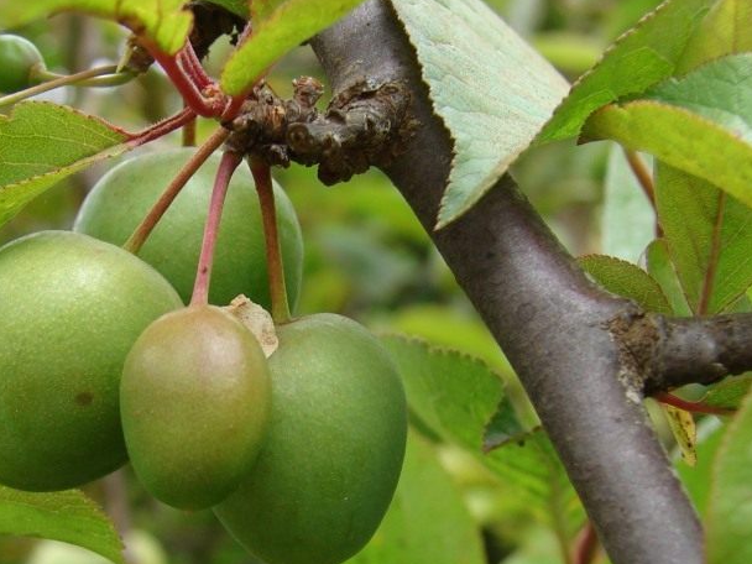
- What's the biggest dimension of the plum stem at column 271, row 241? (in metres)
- 0.019m
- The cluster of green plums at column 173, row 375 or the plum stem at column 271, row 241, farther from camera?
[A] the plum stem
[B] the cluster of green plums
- A
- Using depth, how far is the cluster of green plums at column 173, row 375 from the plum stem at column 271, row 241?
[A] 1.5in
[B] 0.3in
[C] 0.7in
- A
